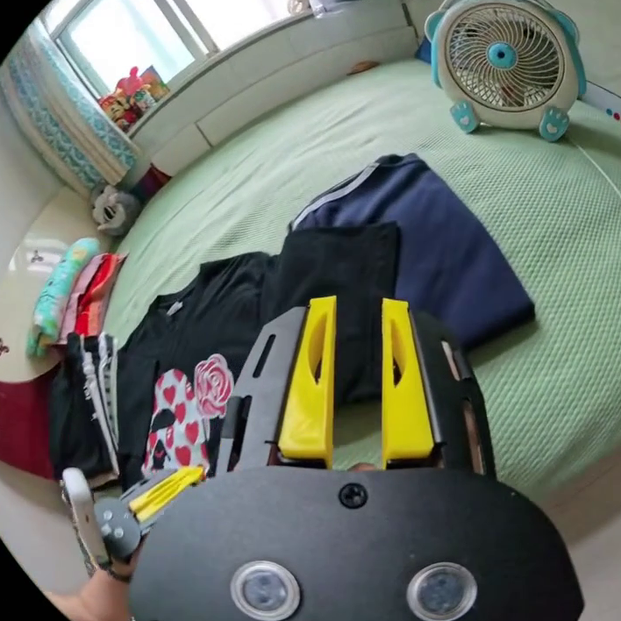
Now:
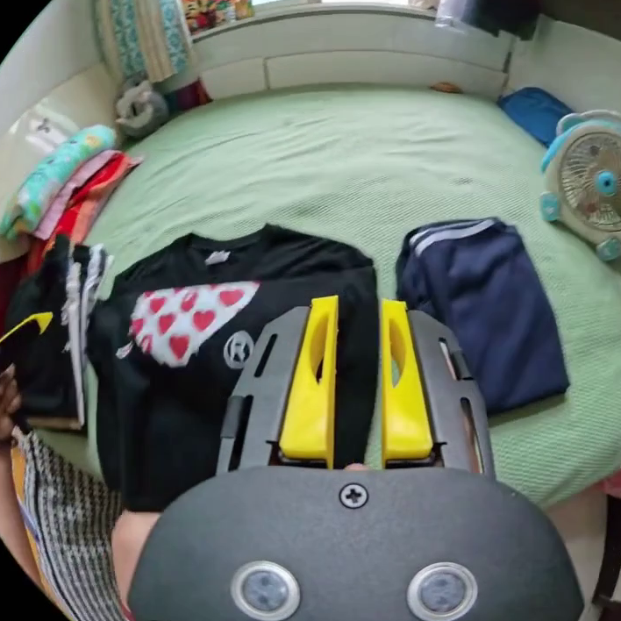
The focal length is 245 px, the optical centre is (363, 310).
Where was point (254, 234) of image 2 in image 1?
[196, 277]
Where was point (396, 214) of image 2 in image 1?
[298, 204]
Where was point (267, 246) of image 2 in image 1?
[204, 283]
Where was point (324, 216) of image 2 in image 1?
[244, 236]
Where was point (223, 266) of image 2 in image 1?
[179, 313]
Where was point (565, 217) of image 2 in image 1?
[485, 117]
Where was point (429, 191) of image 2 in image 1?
[331, 168]
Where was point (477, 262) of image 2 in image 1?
[364, 210]
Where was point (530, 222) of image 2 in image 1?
[444, 143]
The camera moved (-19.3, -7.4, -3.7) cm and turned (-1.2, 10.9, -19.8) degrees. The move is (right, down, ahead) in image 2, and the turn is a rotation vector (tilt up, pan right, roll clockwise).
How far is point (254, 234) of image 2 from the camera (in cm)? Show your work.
Match in image 1: (196, 277)
Lens distortion: too large to triangulate
Depth ≈ 43.3 cm
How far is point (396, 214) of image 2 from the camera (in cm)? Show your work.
Match in image 1: (298, 204)
Lens distortion: too large to triangulate
Depth ≈ 45.6 cm
